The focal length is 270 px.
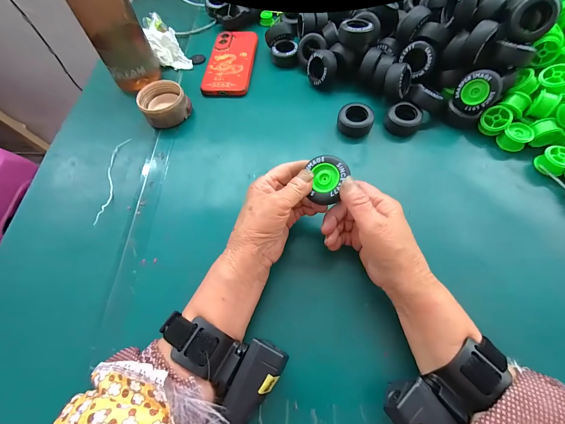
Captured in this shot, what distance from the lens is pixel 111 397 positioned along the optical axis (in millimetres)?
186

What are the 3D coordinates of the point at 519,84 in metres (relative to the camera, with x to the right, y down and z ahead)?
(0.309, -0.166, 0.346)

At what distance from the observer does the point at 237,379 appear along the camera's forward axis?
214mm

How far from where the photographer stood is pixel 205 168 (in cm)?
36.8

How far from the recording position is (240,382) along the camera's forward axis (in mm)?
212

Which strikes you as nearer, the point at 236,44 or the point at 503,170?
the point at 503,170

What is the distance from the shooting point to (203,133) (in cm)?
40.0

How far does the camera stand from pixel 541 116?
341 millimetres

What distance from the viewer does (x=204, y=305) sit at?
22.9 cm

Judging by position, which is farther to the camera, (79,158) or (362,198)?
(79,158)

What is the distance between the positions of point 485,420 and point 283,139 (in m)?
0.351

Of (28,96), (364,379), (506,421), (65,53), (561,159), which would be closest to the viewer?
(506,421)

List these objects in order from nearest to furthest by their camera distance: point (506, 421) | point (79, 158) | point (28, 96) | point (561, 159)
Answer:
point (506, 421), point (561, 159), point (79, 158), point (28, 96)

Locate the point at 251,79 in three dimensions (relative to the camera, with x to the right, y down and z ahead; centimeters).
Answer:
(-5.3, -22.6, 45.2)

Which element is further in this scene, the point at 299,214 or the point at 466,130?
the point at 466,130

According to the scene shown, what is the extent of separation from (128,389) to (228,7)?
0.602 m

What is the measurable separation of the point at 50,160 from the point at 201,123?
0.217 meters

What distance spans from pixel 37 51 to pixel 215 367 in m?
1.444

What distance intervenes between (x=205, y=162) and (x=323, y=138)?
171 millimetres

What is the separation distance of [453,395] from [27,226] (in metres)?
0.469

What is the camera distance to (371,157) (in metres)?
0.361

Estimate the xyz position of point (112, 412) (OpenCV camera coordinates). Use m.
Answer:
(-0.112, 0.132, 0.174)

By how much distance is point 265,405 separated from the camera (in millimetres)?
245
